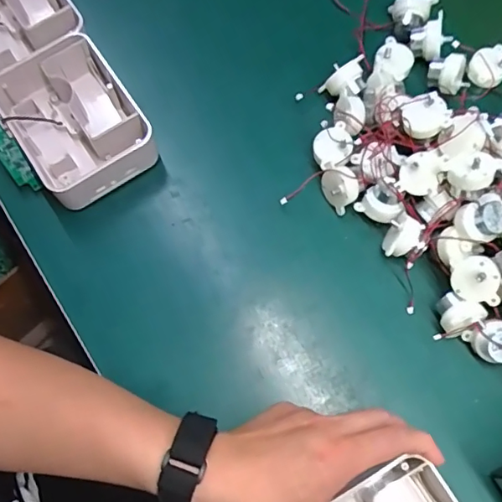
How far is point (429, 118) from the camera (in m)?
0.390
